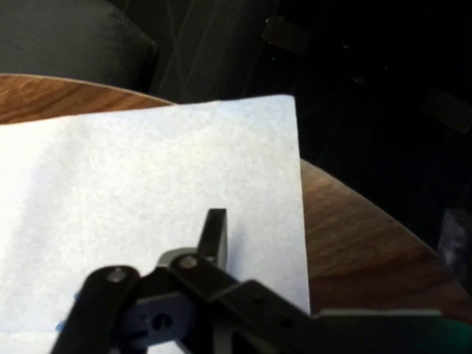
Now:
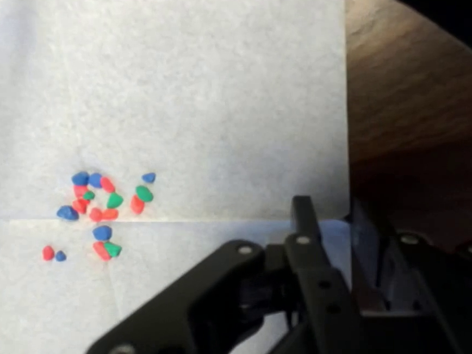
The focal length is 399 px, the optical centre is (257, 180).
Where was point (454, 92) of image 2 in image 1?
[359, 231]
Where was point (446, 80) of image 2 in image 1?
[353, 222]
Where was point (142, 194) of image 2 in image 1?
hidden
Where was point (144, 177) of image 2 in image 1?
hidden
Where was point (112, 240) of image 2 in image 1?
hidden
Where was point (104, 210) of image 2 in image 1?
hidden
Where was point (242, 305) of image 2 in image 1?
on the gripper
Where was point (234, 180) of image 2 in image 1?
hidden
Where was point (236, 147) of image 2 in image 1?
hidden
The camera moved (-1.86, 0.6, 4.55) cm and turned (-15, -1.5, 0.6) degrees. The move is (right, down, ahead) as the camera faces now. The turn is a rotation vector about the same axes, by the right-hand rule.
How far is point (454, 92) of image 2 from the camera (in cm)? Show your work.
In image 1: (359, 231)
Lens distortion: small
Without the rotation = (359, 231) rotated by (15, 1.5, -0.6) degrees = (370, 125)
Shift in x = 370 - 454 = -84 px
Pixels from centre = 370 - 257 = 113 px
Depth = (focal length * move right - pixels from centre * move ahead) / shift = (399 * (-1.86) - 113 * 4.55) / (-84) = (-742.14 - 514.15) / (-84) = -1256.29 / (-84) = 15.0 cm
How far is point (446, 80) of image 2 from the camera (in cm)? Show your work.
In image 1: (353, 222)
Lens distortion: small
Without the rotation = (353, 222) rotated by (15, 1.5, -0.6) degrees = (365, 116)
Shift in x = 365 - 446 = -81 px
Pixels from centre = 365 - 257 = 108 px
Depth = (focal length * move right - pixels from centre * move ahead) / shift = (399 * (-1.86) - 108 * 4.55) / (-81) = (-742.14 - 491.4) / (-81) = -1233.54 / (-81) = 15.2 cm
